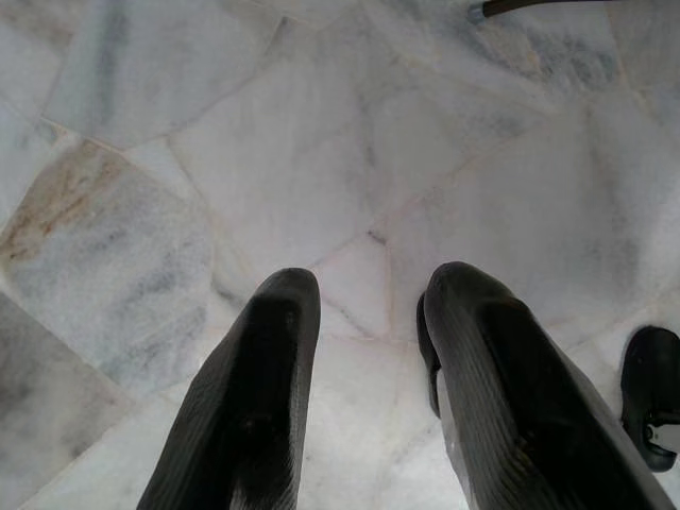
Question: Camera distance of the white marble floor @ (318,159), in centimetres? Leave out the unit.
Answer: 69.1

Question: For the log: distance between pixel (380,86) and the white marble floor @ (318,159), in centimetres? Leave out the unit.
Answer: 15.3

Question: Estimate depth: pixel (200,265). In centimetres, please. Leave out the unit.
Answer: 70.5

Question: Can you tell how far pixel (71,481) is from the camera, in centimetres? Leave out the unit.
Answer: 73.0

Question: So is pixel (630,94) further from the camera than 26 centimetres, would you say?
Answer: yes

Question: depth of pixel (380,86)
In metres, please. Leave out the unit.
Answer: 0.686

